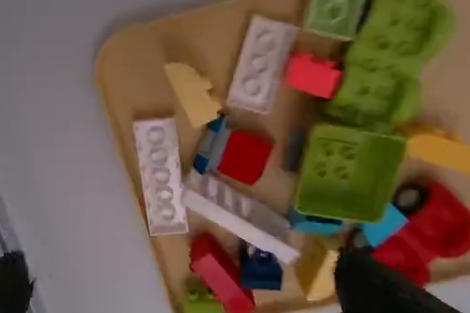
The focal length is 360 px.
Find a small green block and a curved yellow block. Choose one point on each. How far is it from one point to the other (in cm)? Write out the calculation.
Small green block: at (204, 310), depth ≈ 30.4 cm
Curved yellow block: at (191, 87), depth ≈ 25.4 cm
Gap in the image plane ≈ 18.2 cm
Depth gap = 30.4 − 25.4 = 5.0 cm
Total distance = √(gap in the image plane² + depth gap²) = √(18.2² + 5.0²) = 18.9 cm
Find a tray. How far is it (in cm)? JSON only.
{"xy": [202, 37], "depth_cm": 27.3}
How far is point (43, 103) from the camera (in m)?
0.291
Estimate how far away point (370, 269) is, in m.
0.079
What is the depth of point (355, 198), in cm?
26.4
